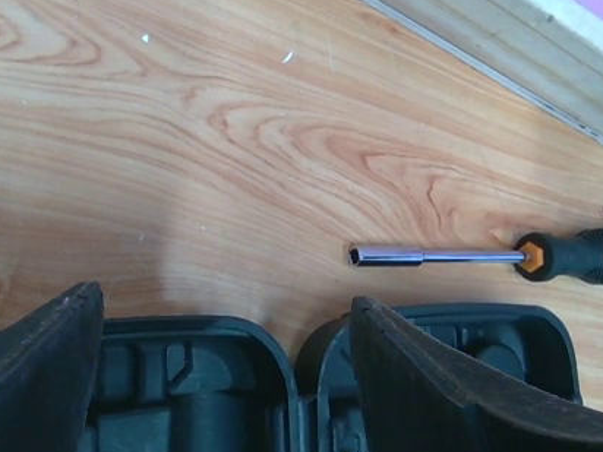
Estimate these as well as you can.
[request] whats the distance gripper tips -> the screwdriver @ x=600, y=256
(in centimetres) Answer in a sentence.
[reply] That's about 23.3 centimeters.
